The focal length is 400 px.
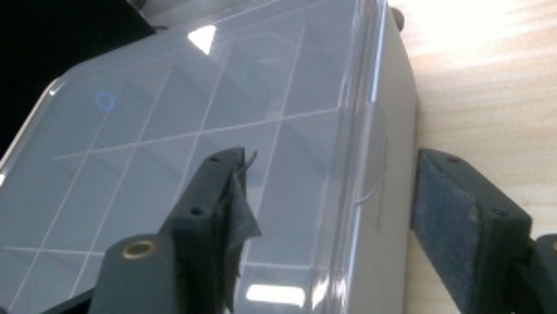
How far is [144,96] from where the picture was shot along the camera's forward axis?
310 millimetres

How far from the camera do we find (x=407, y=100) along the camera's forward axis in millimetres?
219

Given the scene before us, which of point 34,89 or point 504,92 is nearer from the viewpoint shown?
point 504,92

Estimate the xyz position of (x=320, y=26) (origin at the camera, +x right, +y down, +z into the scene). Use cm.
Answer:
(2.4, -7.3, 22.2)

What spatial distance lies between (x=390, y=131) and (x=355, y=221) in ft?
0.21

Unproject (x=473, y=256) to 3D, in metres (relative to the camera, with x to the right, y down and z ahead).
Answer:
(0.037, 0.019, 0.075)

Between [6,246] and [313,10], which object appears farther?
[6,246]

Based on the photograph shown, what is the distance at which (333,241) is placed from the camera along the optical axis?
0.14m

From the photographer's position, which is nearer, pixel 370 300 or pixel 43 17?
pixel 370 300

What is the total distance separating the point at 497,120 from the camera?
0.21 meters

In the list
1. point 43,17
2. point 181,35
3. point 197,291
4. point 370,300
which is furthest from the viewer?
point 43,17

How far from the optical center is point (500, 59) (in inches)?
8.83

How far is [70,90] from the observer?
1.173 feet

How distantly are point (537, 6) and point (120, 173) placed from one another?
294 mm

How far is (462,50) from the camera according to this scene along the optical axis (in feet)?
0.79

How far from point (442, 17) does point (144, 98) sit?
0.22 m

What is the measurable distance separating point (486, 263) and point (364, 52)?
121 millimetres

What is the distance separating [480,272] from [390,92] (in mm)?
127

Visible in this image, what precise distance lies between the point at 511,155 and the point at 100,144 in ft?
0.94

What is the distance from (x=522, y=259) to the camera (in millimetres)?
71

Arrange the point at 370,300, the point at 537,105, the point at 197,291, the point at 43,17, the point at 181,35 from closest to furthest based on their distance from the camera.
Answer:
the point at 197,291, the point at 370,300, the point at 537,105, the point at 181,35, the point at 43,17

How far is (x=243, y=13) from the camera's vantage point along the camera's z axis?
0.839 ft

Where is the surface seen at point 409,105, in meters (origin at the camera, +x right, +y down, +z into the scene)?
(0.073, -0.029, 0.221)
